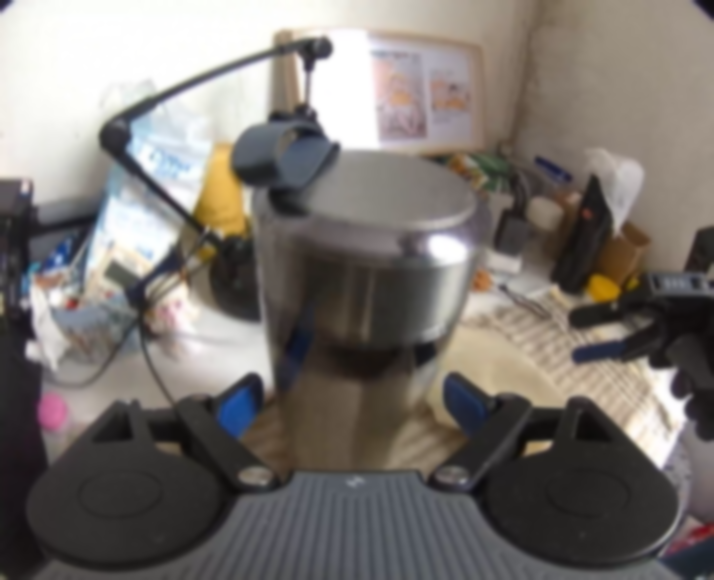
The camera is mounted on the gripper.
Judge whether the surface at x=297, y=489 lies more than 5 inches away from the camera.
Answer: Nope
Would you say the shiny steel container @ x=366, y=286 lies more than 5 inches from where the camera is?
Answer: Nope
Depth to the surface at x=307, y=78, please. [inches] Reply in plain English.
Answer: It's roughly 12.3 inches from the lens.
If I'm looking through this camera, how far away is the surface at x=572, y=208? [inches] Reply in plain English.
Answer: Around 18.6 inches.
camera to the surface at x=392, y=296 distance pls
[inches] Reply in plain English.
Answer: Close to 3.3 inches.
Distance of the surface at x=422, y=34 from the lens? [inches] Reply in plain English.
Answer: Close to 17.5 inches.
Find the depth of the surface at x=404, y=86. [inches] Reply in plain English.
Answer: I'd say 18.6 inches.
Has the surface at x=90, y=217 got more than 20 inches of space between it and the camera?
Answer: Nope
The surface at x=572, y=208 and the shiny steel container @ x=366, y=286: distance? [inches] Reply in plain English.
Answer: Just about 22.0 inches.
